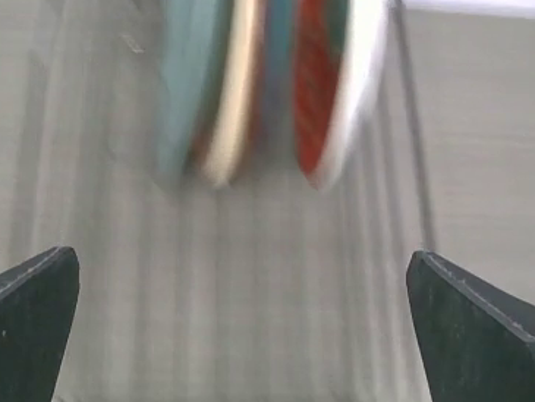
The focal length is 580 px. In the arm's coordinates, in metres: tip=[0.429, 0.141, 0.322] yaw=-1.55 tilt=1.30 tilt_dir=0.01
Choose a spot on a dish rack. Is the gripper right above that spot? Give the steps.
Dish rack: pixel (245, 301)
Going straight down, the gripper lands at: (225, 387)
Gap right in the image ≈ 0.014 m
Gap up in the image ≈ 0.066 m
Image right, in the arm's axes = (cos(yaw), sin(yaw)) = (cos(-1.55), sin(-1.55)) = (0.021, -1.000)
Image up, in the arm's axes = (-sin(yaw), cos(yaw)) = (1.000, 0.021)
Move = gap right * image right + gap up * image up = 0.014 * (0.021, -1.000) + 0.066 * (1.000, 0.021) = (0.066, -0.013) m
New position = tip + move = (0.429, 0.141) + (0.066, -0.013) = (0.495, 0.128) m
Length of the move = sqrt(0.066^2 + (-0.013)^2) = 0.067 m
Lined up (within 0.02 m)? 0.067 >= 0.02, so no
